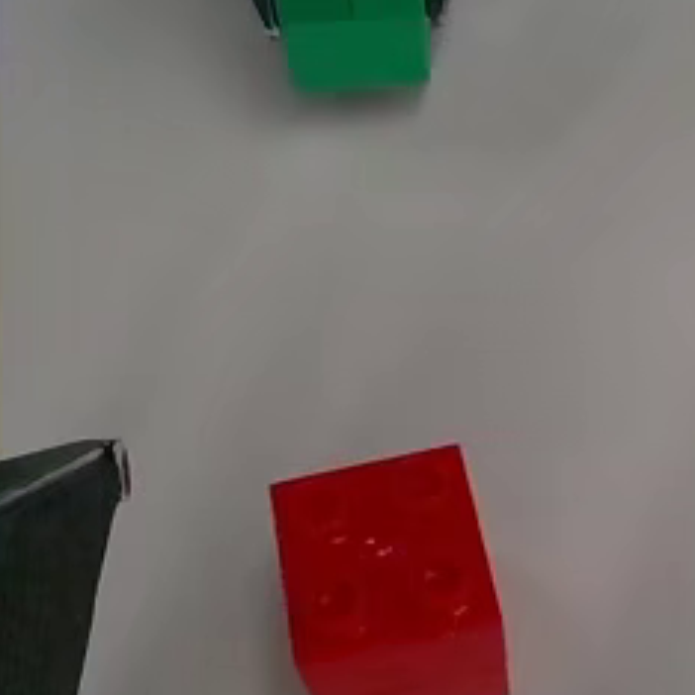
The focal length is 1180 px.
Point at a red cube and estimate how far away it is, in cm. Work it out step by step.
Location: (393, 589)
Edges: (286, 615), (492, 570)
Span in pixels = sqrt((492 - 286)^2 + (615 - 570)^2) = 211 px
True span ≈ 3.1 cm
Distance from the camera = focal length * true span / span in pixels = 1180 * 3.1 / 211 = 17.3 cm
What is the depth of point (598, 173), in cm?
26.0
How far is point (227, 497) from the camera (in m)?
0.22
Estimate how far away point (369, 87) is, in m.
0.26
